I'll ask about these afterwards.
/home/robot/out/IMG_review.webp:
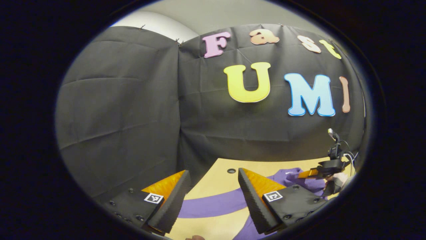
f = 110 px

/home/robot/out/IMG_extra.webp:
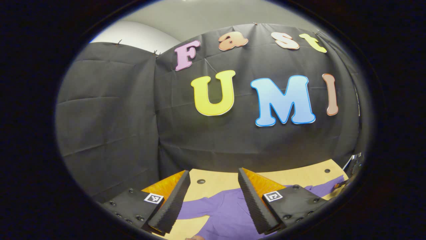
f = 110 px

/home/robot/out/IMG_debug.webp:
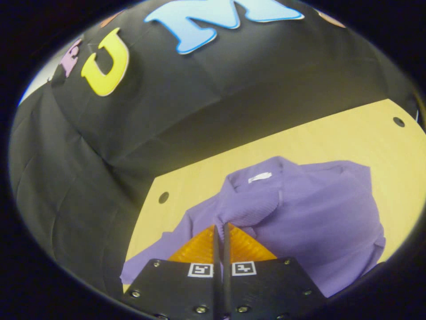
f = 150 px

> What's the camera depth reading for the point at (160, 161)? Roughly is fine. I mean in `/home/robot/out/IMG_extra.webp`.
About 103 centimetres from the camera.
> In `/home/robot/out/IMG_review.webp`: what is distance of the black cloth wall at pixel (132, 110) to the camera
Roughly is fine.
Close to 63 centimetres.
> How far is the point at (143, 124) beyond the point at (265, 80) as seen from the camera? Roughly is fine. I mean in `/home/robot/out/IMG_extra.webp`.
I'd say 33 centimetres.
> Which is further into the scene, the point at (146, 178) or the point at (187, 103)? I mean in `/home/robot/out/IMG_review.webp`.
I'd go with the point at (187, 103).
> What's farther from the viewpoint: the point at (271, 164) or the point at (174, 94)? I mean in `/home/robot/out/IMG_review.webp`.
the point at (174, 94)
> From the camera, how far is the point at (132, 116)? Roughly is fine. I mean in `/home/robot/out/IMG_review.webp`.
About 62 centimetres from the camera.
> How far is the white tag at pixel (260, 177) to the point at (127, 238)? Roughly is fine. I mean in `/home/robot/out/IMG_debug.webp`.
Looks like 119 centimetres.
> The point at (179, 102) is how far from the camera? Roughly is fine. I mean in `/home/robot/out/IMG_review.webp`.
Looks like 113 centimetres.
